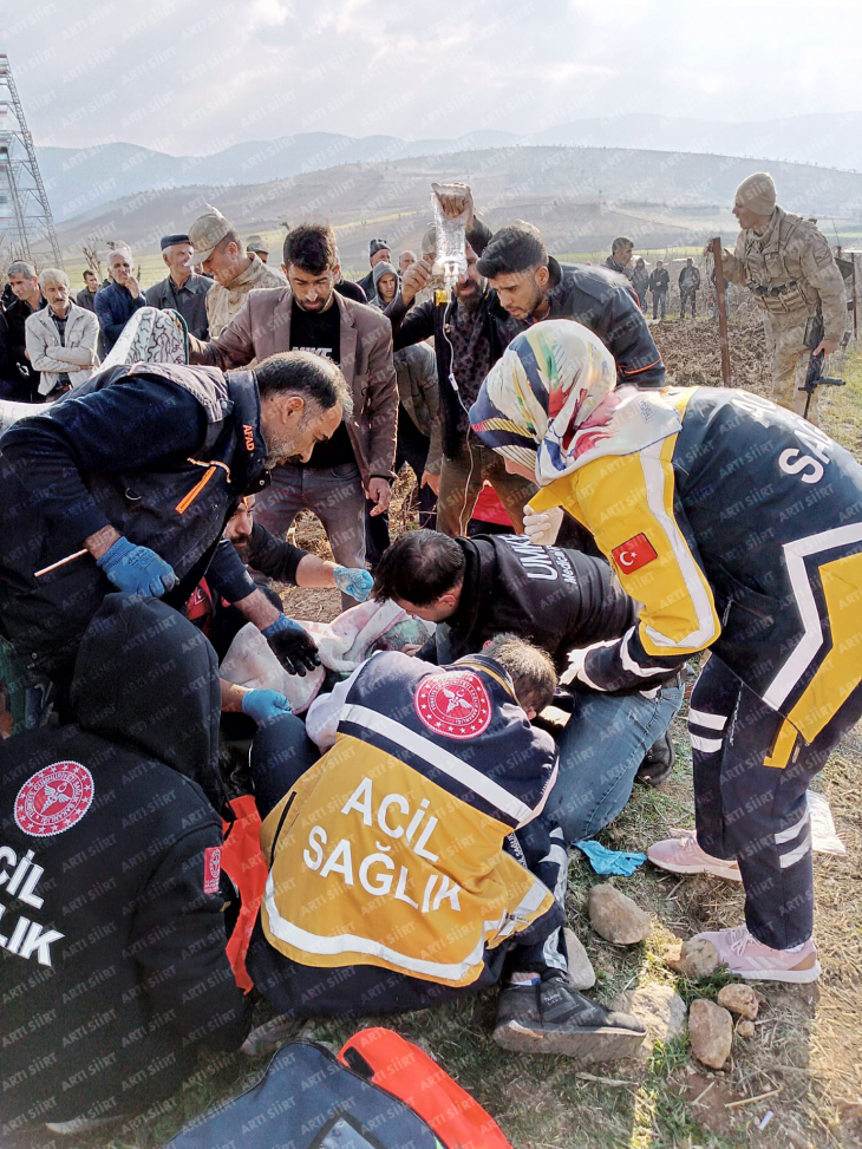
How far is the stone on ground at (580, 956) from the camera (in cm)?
199.4
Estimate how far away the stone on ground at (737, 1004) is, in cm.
192.1
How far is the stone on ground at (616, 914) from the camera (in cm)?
214.3
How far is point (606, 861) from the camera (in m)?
2.42
